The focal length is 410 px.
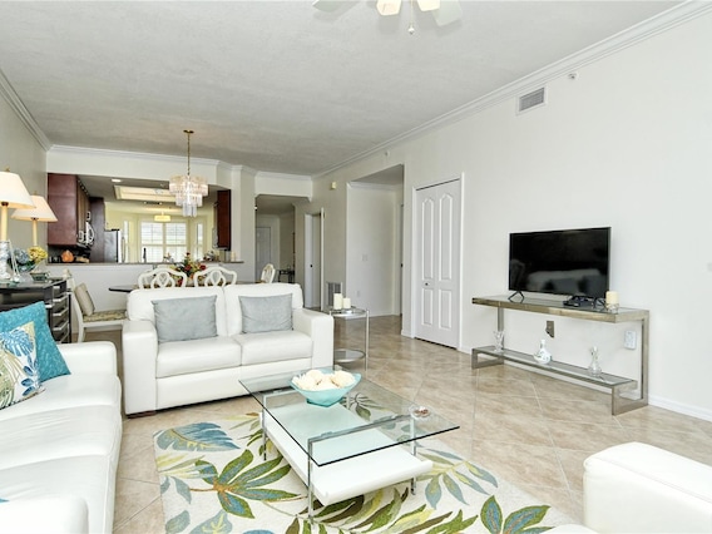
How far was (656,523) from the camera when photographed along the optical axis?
103cm

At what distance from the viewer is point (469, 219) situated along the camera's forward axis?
4.73 m

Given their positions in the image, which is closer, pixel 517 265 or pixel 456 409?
pixel 456 409

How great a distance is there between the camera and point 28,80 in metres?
3.84

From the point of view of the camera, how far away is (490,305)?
393 centimetres

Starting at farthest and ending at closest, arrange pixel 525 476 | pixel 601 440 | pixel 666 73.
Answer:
pixel 666 73, pixel 601 440, pixel 525 476

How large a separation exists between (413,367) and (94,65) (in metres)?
4.02

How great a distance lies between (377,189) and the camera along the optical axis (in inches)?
297

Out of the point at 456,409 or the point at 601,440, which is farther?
the point at 456,409

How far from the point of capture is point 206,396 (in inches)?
122

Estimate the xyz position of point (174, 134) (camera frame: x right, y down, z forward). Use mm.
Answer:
(-2436, -1778, 5517)

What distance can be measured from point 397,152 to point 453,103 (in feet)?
4.91

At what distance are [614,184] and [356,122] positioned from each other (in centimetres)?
295

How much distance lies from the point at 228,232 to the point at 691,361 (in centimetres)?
651

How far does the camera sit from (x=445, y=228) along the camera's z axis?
16.7ft

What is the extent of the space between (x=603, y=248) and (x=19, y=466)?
146 inches

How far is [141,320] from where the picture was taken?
10.8 ft

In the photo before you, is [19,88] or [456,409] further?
[19,88]

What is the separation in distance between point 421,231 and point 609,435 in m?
3.35

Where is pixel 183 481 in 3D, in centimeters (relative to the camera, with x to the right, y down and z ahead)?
(-87, 108, 206)

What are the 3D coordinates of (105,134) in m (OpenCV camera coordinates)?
(-3.36, -1.78, 5.50)

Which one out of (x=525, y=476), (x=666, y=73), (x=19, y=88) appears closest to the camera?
(x=525, y=476)

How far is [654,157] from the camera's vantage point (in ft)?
10.2
